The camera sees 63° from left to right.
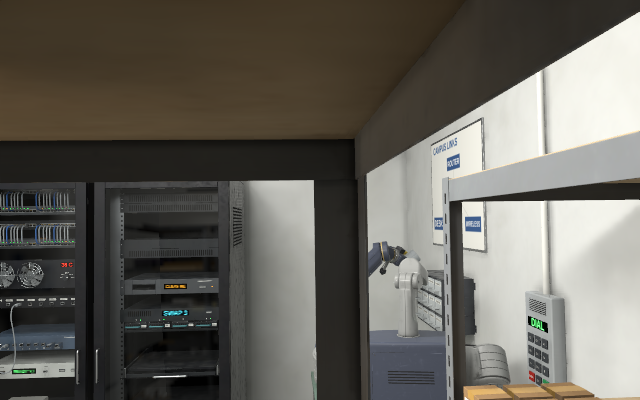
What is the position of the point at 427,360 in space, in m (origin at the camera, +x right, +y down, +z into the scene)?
(0.304, 0.453, 1.485)

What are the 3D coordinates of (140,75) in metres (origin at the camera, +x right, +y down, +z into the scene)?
(-0.080, -0.056, 0.234)

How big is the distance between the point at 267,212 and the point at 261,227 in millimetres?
100

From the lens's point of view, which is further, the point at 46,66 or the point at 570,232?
the point at 570,232

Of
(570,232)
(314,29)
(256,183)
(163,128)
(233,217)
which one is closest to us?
(314,29)

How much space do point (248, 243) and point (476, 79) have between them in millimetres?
3136

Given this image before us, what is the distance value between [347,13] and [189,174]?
0.277 meters

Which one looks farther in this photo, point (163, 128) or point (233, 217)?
point (233, 217)

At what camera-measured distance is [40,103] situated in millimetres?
286

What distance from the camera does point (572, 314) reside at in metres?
1.406

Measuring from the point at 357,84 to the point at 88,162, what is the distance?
10.10 inches

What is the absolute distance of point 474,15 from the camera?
0.508ft

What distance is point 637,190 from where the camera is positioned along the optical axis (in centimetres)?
103.6

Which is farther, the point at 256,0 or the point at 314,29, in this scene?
the point at 314,29

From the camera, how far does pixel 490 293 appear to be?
1972 millimetres

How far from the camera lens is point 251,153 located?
1.384 ft

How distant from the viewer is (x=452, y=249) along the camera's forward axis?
1.010 metres

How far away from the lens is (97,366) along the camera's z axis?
90.18 inches

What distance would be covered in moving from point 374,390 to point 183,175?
1.246 meters

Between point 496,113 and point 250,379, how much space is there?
86.39 inches

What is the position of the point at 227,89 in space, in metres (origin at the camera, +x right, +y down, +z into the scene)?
(-0.046, -0.055, 0.261)

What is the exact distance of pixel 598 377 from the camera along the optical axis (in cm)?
129.2

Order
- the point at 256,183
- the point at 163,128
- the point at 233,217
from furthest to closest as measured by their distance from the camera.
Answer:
1. the point at 256,183
2. the point at 233,217
3. the point at 163,128
